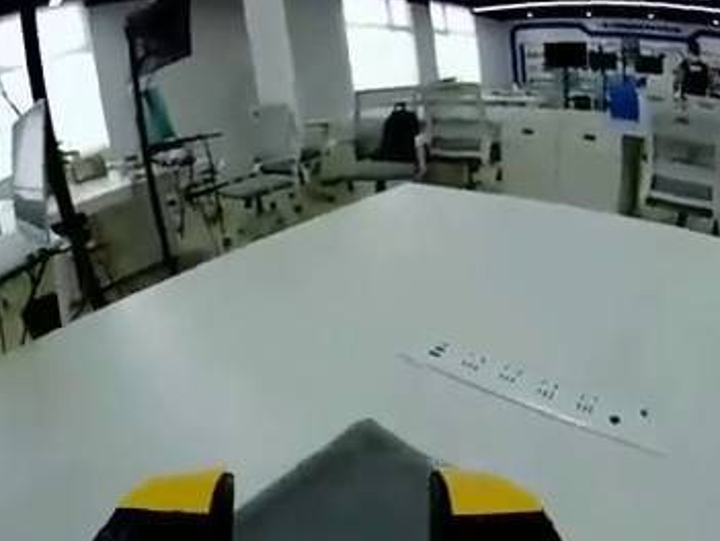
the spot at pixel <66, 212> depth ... 28.7in
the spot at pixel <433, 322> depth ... 19.9in
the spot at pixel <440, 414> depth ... 14.4in
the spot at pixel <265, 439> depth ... 13.9in
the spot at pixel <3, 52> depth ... 108.3in
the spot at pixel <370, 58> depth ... 210.3in
